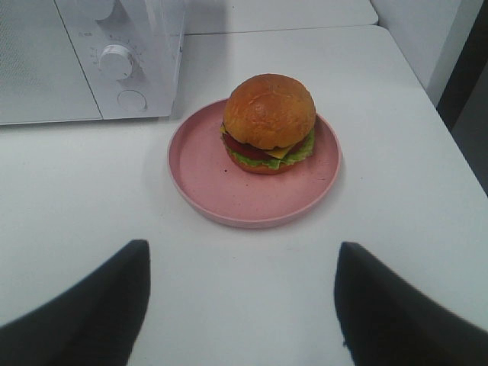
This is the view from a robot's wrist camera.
Input: Please state the horizontal and vertical adjustment that aligns the gripper's axis with the white microwave located at (115,53). In m, please. Reply in plain English.
Output: About 0.13 m left and 0.04 m up.
Input: Let me know the depth of the white microwave located at (115,53). In m, please. Reply in plain English.
Output: It's about 0.42 m away.
Input: Where's the burger located at (268,123) relative to the claw, left or right? Reply in plain English.
Output: From what I can see, right.
Input: How far forward must the end effector still travel before its fingertips draw level with the pink plate located at (214,184)? In m, please. Reply in plain English.
Output: Still 0.31 m.
